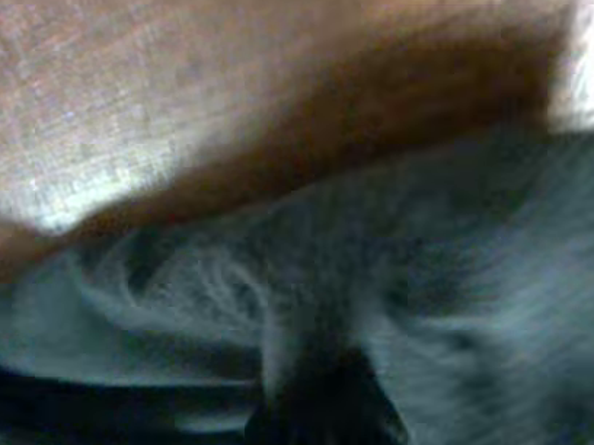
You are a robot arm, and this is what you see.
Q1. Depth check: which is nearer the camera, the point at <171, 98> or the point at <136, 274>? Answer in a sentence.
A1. Between the point at <171, 98> and the point at <136, 274>, the one more in the foreground is the point at <171, 98>.

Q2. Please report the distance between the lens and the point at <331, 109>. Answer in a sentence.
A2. The distance from the camera to the point at <331, 109> is 2.7 in.

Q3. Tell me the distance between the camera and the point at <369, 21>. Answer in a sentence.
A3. The distance from the camera to the point at <369, 21> comes out to 2.4 in.

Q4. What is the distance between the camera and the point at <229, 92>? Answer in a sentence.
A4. The point at <229, 92> is at a depth of 2.8 in.

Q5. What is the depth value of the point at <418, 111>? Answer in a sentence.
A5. The distance from the camera to the point at <418, 111> is 2.6 in.

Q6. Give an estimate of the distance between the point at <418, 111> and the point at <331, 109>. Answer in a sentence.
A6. Measured point to point, the point at <418, 111> and the point at <331, 109> are 0.5 in apart.

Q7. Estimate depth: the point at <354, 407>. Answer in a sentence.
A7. The point at <354, 407> lies at roughly 2.9 in from the camera.

